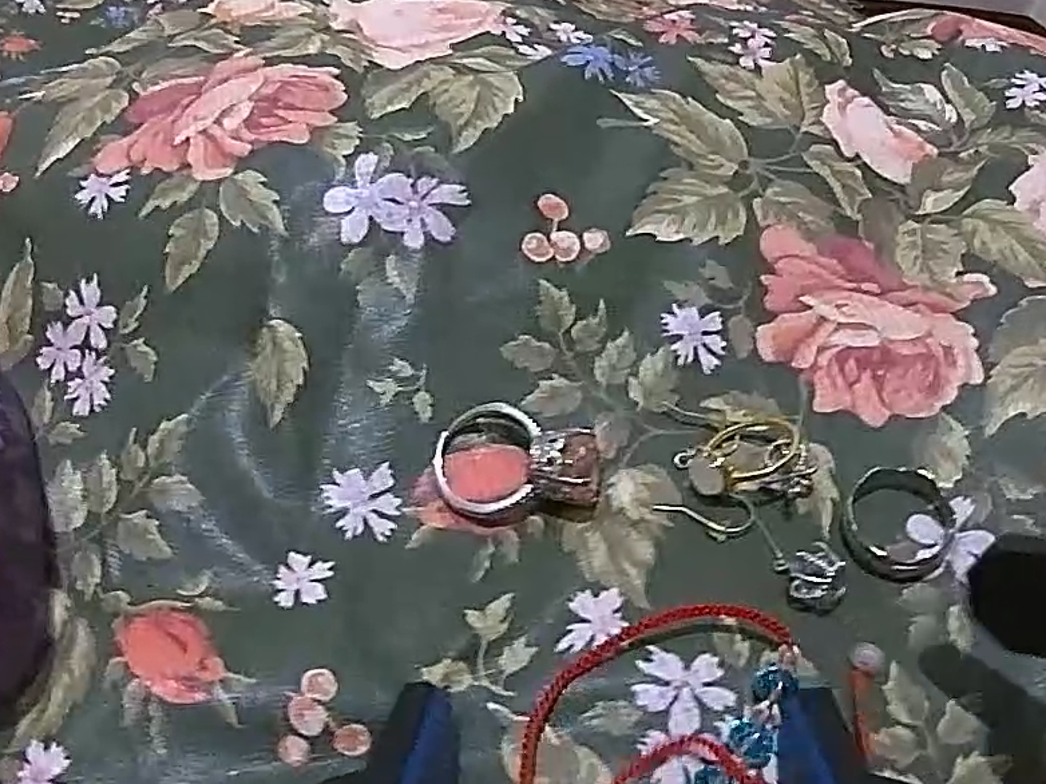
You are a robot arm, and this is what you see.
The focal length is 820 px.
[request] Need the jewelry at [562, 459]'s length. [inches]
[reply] 1.2 inches
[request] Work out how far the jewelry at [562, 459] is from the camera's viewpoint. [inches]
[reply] 5.8 inches
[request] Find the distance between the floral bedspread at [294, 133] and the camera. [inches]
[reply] 6.1 inches
